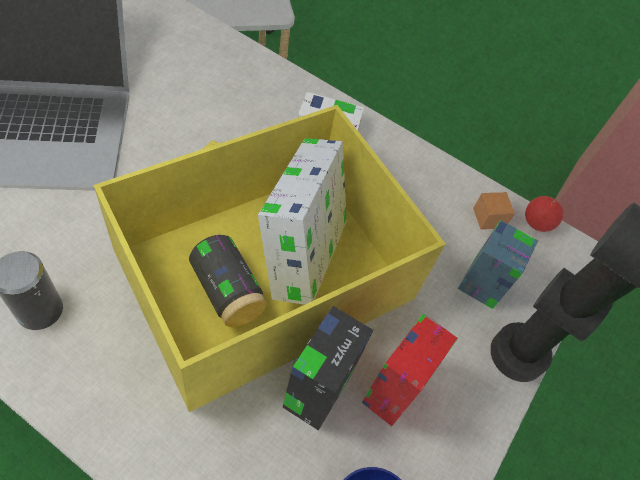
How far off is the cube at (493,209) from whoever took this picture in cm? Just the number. 103.8
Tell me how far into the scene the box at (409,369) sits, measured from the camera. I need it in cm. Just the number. 73.6
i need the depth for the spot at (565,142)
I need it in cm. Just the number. 239.9
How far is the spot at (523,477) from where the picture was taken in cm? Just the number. 163.8
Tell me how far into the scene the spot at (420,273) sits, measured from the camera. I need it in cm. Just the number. 88.1
